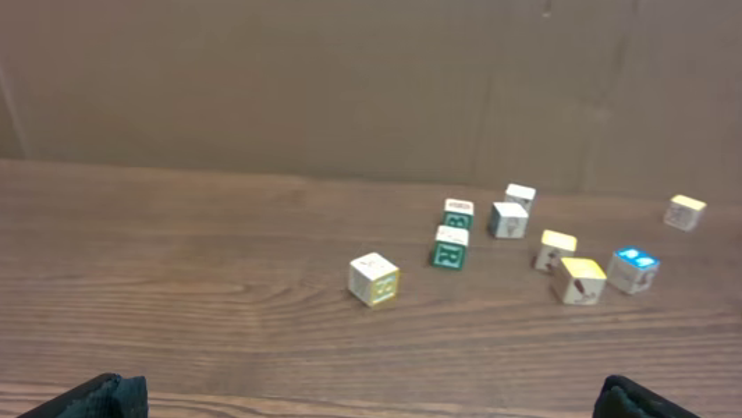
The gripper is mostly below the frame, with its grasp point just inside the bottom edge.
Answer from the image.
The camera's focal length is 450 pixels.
Could you work out how far sideways the hand must move to line up with the green-faced cube seen at (451, 240)?

3.7 in to the right

Tell me the sideways offset of the blue-faced cube seen at (634, 266) relative to the end effector.

10.1 in to the right

Robot, how far forward along the gripper's axis is the green-faced cube seen at (451, 240) from your fingertips?

~12.4 in

